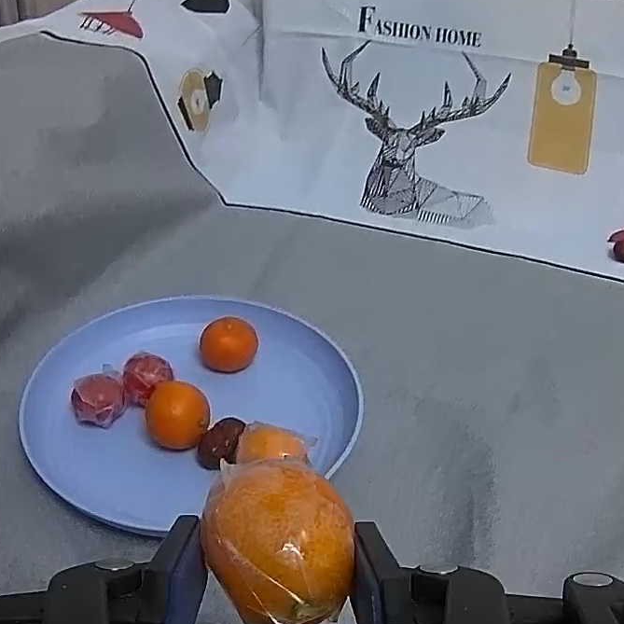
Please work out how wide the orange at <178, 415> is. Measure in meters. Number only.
0.036
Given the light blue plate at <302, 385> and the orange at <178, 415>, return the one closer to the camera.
orange
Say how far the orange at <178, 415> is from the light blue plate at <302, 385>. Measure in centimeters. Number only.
9.2
